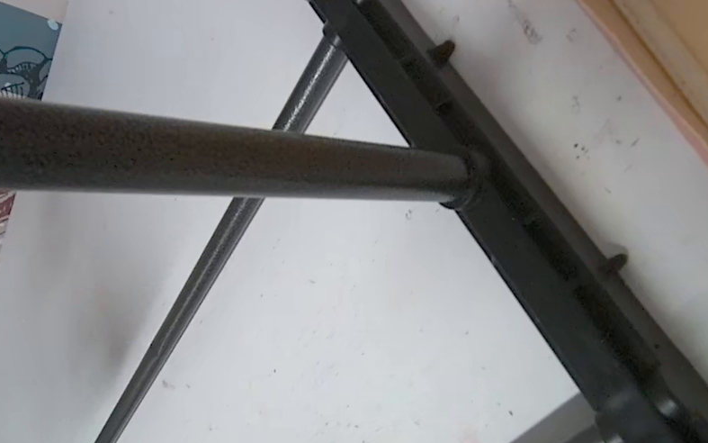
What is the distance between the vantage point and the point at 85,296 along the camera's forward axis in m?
0.522

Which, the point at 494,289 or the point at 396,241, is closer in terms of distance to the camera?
the point at 494,289

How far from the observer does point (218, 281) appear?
1.220 feet

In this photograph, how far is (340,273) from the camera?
0.969 feet

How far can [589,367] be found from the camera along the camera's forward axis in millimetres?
182

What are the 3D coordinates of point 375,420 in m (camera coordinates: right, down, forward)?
(0.010, 0.088, 0.278)

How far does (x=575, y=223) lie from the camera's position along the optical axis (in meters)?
0.204

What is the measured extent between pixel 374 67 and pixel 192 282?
0.188m

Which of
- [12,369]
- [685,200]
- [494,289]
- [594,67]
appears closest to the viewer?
[685,200]

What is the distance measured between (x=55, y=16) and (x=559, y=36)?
525 millimetres

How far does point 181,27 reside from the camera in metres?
0.400

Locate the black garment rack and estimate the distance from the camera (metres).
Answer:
(565, 293), 0.188 metres

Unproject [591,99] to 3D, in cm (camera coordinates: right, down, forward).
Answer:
(7.9, -3.7, 20.5)

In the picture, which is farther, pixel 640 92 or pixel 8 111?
pixel 640 92

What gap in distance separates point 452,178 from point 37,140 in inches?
4.95

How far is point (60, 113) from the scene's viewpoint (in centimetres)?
12.1

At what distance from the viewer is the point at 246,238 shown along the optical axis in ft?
1.148

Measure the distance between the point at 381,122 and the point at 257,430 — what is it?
182 millimetres
